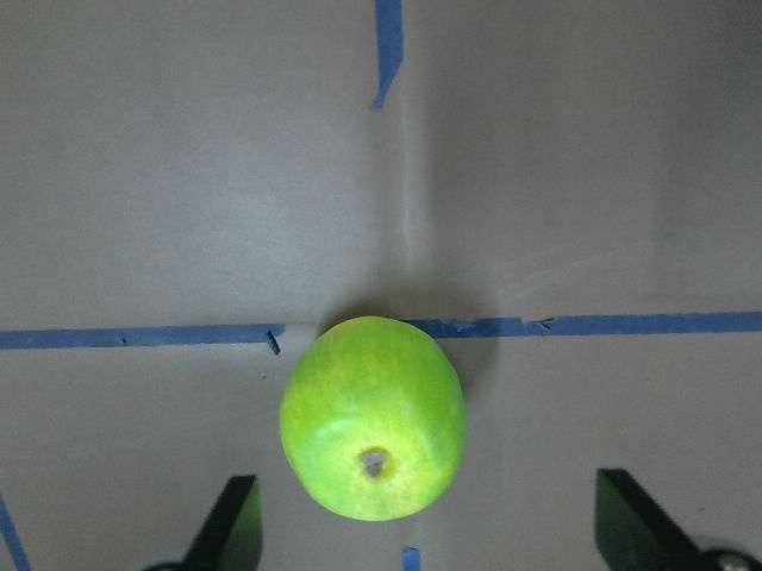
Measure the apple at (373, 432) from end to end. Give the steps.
Real size ≈ 7.8 cm
Opposite edges: (373, 317), (373, 520)
Size in the image = 520 - 317 = 203 px
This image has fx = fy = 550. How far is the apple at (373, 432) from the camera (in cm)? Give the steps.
Distance from the camera = focal length × real size / size in the image = 550 × 7.8 / 203 = 21.1 cm
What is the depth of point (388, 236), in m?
0.240
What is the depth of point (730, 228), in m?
0.229
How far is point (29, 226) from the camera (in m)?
0.251
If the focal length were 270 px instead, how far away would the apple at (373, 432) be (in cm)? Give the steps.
Distance from the camera = focal length × real size / size in the image = 270 × 7.8 / 203 = 10.4 cm
